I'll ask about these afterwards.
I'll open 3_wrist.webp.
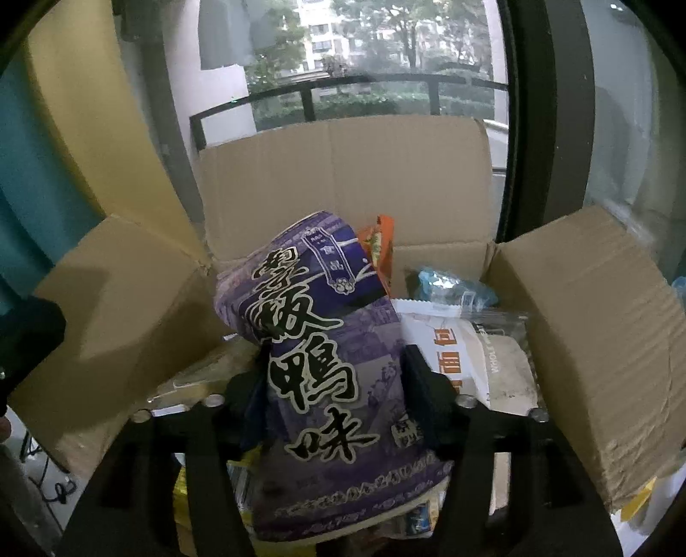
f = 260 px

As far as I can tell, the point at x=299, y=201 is 21.0 cm from the camera.
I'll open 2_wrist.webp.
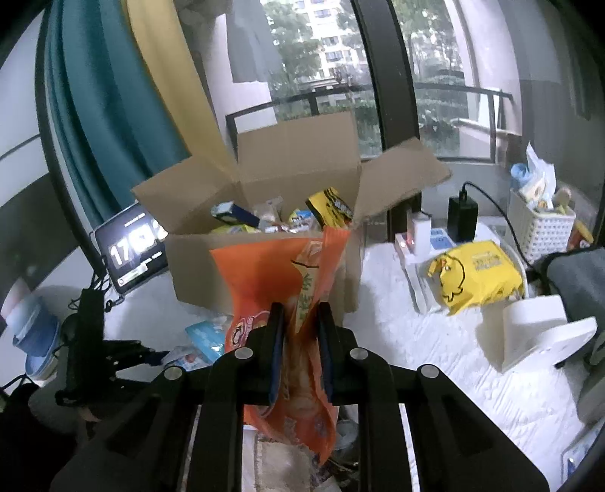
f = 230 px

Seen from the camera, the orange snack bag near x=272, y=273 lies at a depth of 12.2 cm.
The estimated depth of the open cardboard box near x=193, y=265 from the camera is 29.7 cm.
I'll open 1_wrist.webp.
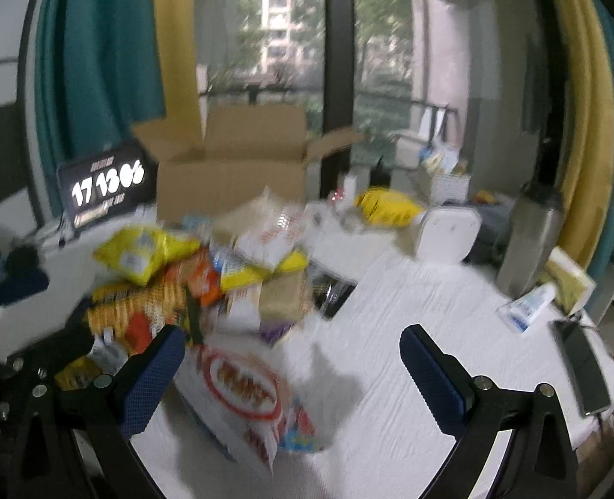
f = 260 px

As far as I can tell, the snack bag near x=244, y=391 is 15.1 cm from the camera.
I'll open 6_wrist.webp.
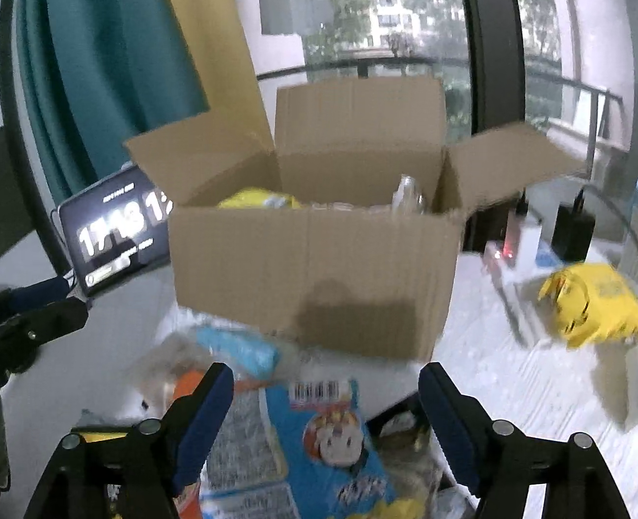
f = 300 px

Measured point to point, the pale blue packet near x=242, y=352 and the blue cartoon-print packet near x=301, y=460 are 10.1 cm apart.
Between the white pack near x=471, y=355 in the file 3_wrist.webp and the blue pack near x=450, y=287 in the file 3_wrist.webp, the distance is 8.7 cm.
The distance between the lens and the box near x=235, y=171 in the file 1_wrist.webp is 41.3 cm.
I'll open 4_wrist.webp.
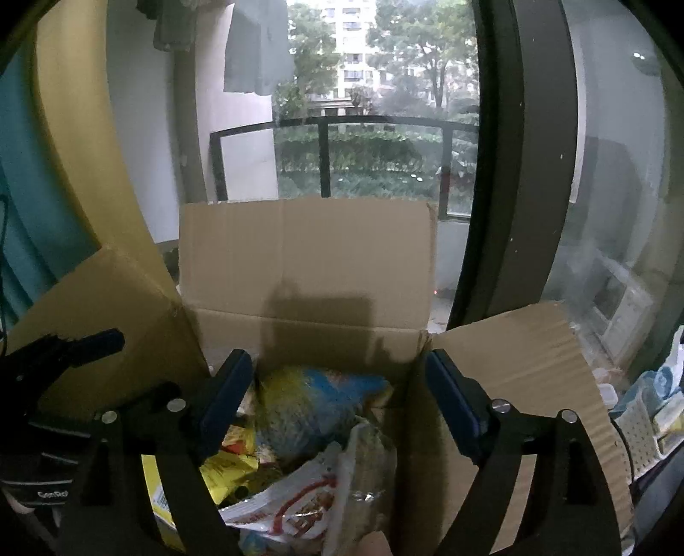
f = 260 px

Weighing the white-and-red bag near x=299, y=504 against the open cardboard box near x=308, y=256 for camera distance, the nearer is the white-and-red bag.
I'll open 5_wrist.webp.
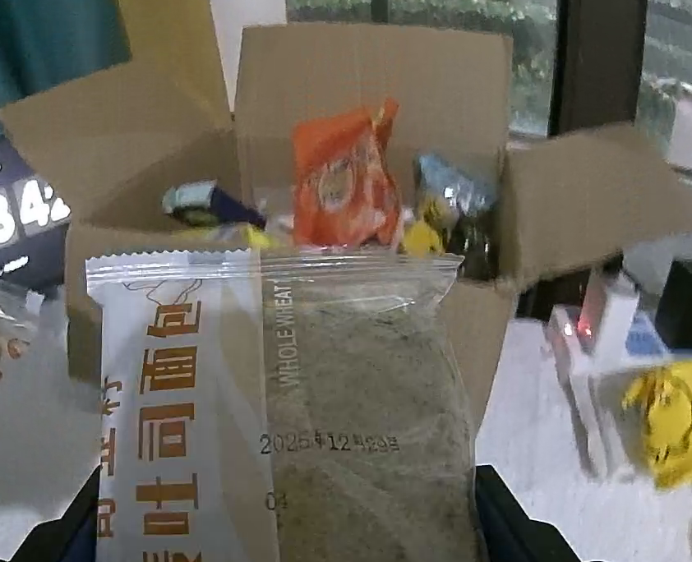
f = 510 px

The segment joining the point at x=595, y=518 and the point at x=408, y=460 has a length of 23.6 cm.
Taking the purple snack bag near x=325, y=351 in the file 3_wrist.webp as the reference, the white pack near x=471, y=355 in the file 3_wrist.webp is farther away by 2.9 cm.
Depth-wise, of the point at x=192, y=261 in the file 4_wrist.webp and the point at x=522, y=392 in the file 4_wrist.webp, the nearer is the point at x=522, y=392 in the file 4_wrist.webp.
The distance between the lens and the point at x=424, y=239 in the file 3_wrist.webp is 20.8 cm.
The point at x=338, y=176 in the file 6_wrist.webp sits 44.3 cm from the camera.
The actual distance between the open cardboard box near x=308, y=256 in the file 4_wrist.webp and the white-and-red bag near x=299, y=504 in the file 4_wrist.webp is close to 20.1 cm.
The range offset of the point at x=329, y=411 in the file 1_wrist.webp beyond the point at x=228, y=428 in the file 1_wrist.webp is 6.8 cm.
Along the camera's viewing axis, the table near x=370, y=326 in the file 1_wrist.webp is 28.8 cm out.
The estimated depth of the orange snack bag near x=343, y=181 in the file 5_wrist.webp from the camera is 41.3 cm.
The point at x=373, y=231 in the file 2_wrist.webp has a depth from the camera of 45.4 cm.
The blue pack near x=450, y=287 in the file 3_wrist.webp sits 19.7 cm from the camera.
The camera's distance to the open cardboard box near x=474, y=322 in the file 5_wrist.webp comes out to 23.8 cm.
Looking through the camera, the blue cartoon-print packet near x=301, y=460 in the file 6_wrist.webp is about 12.1 cm away.
